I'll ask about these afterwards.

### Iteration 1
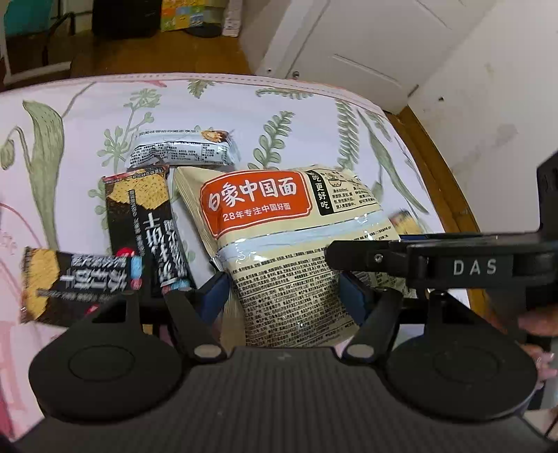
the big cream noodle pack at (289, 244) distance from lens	15.4 centimetres
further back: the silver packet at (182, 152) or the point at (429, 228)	The point at (429, 228)
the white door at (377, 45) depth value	103.8 centimetres

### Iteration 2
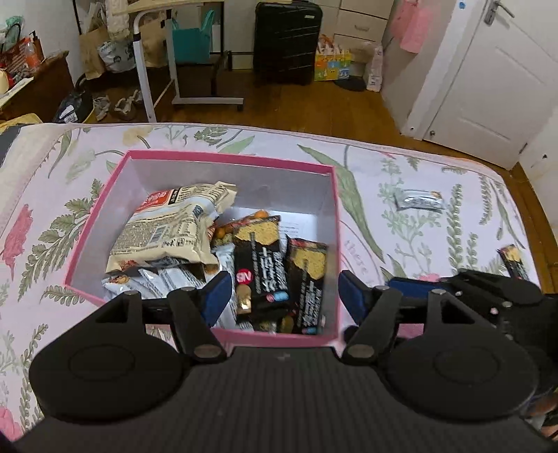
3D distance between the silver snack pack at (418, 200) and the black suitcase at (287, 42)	126.7 centimetres
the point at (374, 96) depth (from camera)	154.3 centimetres
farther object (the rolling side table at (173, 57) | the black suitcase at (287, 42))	The black suitcase
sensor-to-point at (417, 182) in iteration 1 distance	36.1 centimetres
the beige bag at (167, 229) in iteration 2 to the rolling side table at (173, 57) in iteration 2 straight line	112.7 centimetres
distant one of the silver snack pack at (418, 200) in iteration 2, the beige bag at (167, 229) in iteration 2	The silver snack pack
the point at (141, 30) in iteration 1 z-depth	94.7 centimetres
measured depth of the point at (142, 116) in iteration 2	117.8 centimetres
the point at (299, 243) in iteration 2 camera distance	29.2 centimetres
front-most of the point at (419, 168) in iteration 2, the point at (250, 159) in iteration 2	The point at (250, 159) in iteration 2
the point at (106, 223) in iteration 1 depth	17.1 centimetres
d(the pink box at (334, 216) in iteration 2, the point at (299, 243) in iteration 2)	4.9 centimetres
